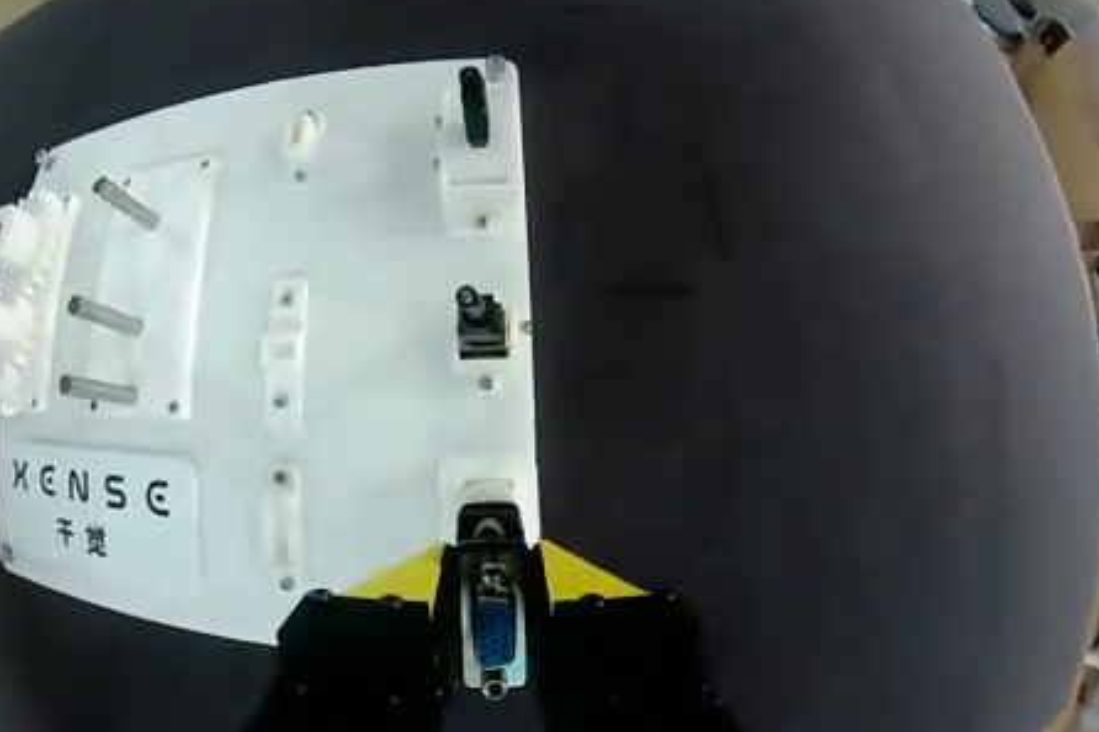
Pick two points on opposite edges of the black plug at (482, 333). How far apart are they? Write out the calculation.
Real span ≈ 2.1 cm
Edges: (482, 294), (482, 358)
Apparent span = 358 − 294 = 64 px
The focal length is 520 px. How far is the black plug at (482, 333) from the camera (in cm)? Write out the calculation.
Distance from the camera = focal length × real span / apparent span = 520 × 2.1 / 64 = 17.1 cm
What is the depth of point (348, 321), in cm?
19.2
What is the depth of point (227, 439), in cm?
18.4
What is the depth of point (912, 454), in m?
0.195
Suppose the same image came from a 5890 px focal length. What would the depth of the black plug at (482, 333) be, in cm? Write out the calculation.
Distance from the camera = focal length × real span / apparent span = 5890 × 2.1 / 64 = 193.3 cm
